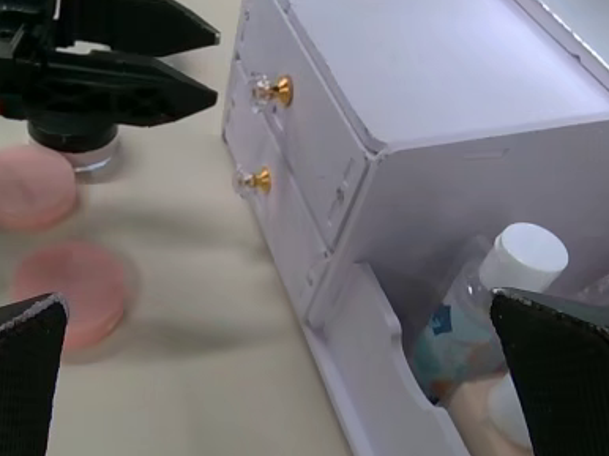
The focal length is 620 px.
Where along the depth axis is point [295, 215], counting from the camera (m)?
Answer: About 0.290 meters
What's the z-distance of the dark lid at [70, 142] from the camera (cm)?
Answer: About 33.3 centimeters
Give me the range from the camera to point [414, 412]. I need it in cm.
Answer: About 22.8 centimeters
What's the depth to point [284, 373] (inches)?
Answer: About 11.4 inches
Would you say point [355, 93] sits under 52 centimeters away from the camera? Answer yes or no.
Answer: Yes
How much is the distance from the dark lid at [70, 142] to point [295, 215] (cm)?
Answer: About 13.8 centimeters
